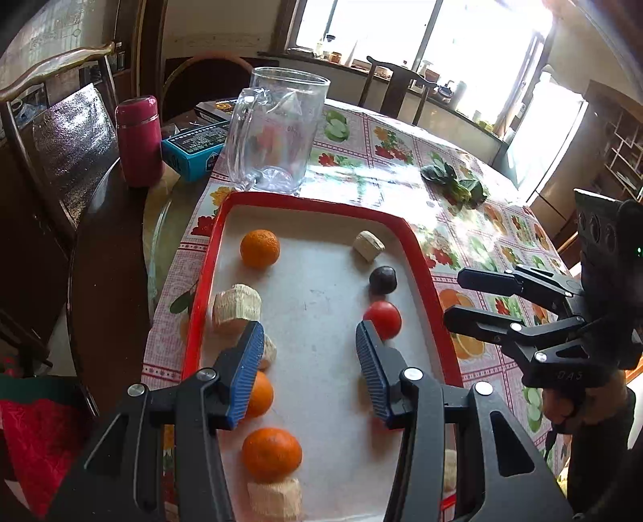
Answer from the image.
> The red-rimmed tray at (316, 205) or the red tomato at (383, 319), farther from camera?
Looks like the red-rimmed tray.
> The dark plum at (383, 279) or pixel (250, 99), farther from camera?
Looks like the dark plum at (383, 279).
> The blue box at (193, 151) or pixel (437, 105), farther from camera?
Looks like pixel (437, 105).
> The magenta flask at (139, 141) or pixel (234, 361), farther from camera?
Looks like the magenta flask at (139, 141).
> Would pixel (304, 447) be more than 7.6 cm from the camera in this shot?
yes
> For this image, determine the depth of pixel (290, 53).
Its depth is about 1.122 m.
